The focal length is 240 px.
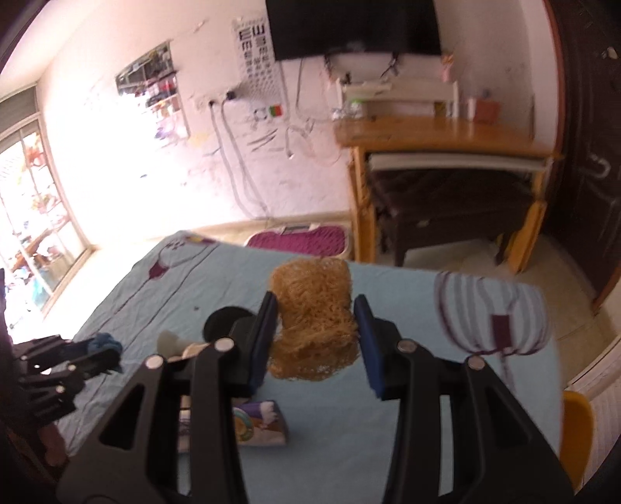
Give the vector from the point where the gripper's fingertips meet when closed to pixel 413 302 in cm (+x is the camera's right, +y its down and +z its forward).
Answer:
(9.2, 1.9, 8.0)

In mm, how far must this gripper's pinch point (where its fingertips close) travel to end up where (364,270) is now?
135

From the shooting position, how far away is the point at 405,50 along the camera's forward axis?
0.936 metres

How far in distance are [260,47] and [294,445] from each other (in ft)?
5.237

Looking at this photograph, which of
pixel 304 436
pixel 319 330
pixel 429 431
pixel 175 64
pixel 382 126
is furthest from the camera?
pixel 175 64

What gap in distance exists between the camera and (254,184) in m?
1.559

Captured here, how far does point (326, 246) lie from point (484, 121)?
4.100 ft

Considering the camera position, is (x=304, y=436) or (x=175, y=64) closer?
(x=304, y=436)

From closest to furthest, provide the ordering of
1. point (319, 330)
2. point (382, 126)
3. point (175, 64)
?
point (319, 330), point (382, 126), point (175, 64)

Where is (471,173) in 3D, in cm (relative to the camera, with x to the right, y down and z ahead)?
(83.0, -37.7, 103.0)

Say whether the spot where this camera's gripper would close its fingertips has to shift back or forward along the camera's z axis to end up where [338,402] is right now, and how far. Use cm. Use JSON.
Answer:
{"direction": "forward", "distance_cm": 2.0}

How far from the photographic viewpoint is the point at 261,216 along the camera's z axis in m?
1.708

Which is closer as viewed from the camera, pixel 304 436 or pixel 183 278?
pixel 304 436

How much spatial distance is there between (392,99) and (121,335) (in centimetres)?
150.6

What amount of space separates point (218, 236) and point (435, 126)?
1661 mm

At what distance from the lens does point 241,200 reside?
5.367ft

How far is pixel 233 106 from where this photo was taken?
124.4cm

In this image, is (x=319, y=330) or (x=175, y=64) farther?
(x=175, y=64)

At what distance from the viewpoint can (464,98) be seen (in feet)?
3.452

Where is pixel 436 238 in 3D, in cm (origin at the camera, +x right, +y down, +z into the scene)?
(52.8, -2.8, 94.9)

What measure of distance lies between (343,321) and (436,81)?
1529 millimetres

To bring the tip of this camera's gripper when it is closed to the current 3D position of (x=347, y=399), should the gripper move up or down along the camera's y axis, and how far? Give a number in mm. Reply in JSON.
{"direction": "down", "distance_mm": 80}

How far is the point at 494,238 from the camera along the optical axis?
123.7 centimetres

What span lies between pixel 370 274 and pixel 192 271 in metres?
0.230

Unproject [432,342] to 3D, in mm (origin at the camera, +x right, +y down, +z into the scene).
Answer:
(100, 83, 173)

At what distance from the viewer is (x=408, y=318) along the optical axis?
0.197 m

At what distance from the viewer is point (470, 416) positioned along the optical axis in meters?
0.044
